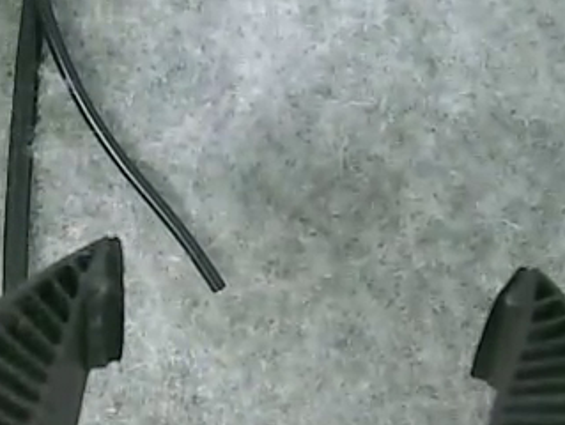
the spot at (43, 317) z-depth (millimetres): 104
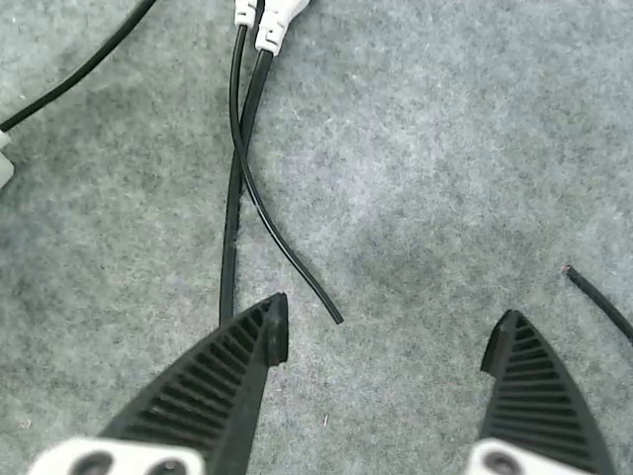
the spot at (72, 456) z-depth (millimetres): 71
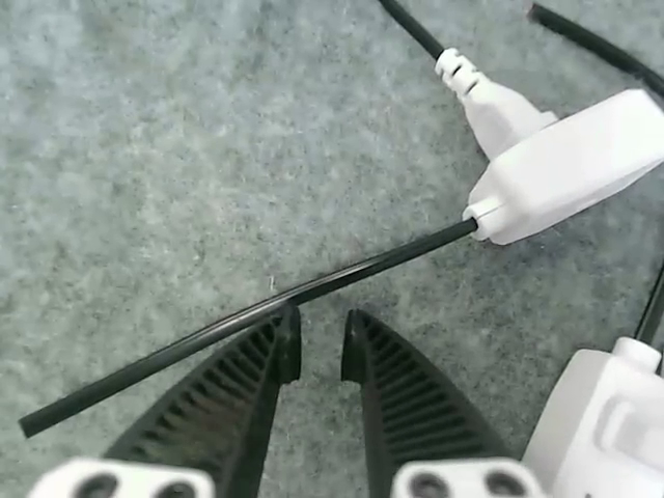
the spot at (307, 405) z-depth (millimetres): 137
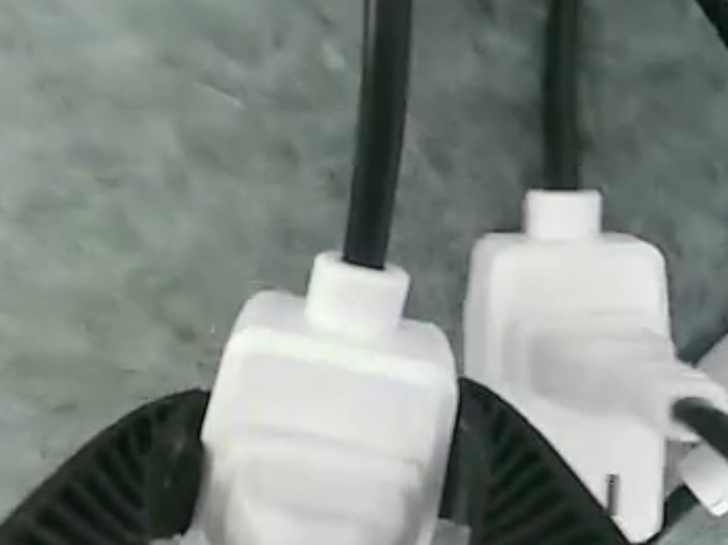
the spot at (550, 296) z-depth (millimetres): 150
